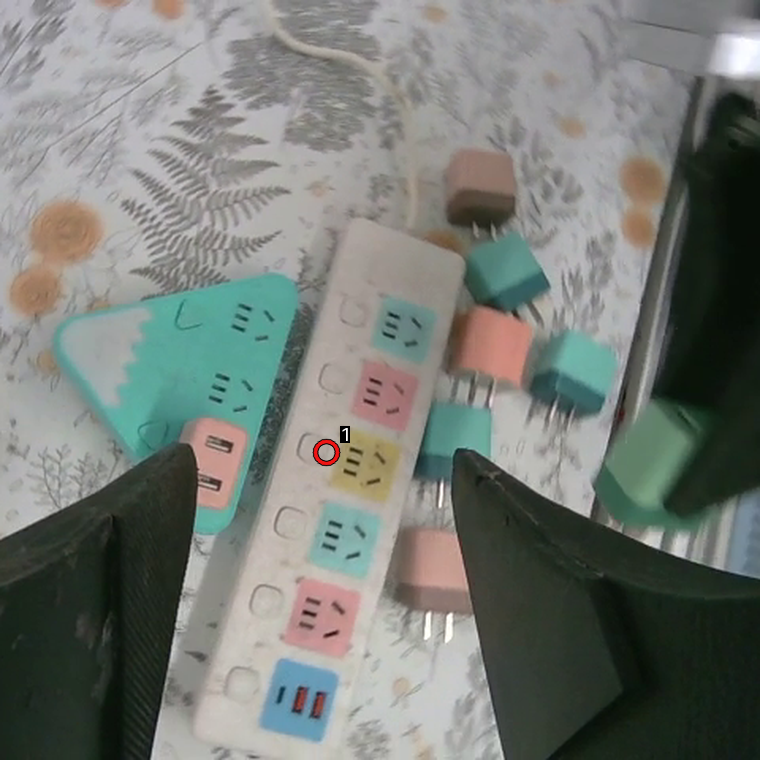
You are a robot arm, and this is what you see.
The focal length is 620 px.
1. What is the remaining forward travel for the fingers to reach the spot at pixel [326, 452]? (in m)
0.11 m
